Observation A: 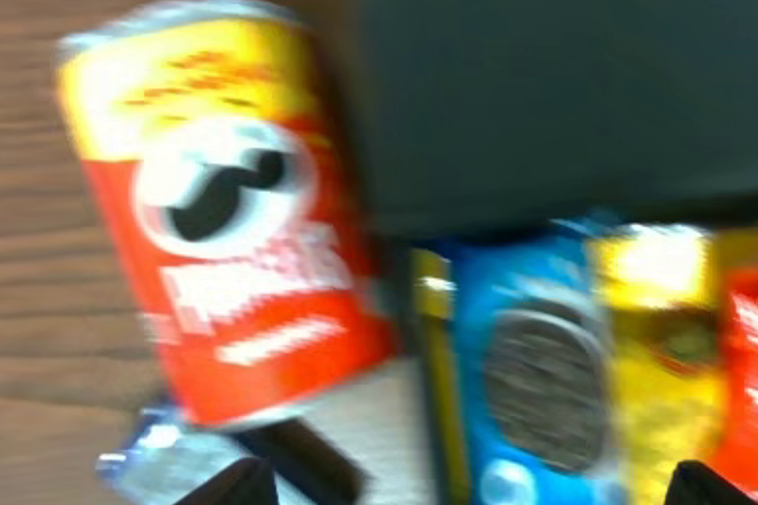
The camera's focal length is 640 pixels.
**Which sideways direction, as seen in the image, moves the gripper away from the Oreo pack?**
left

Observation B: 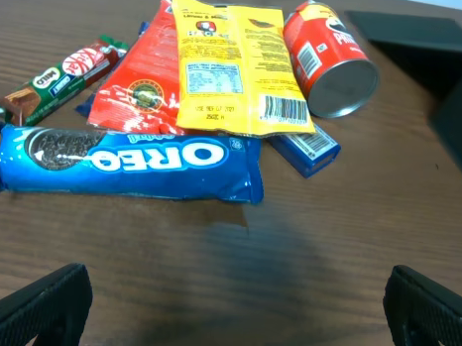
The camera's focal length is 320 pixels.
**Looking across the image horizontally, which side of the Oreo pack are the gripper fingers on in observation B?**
right

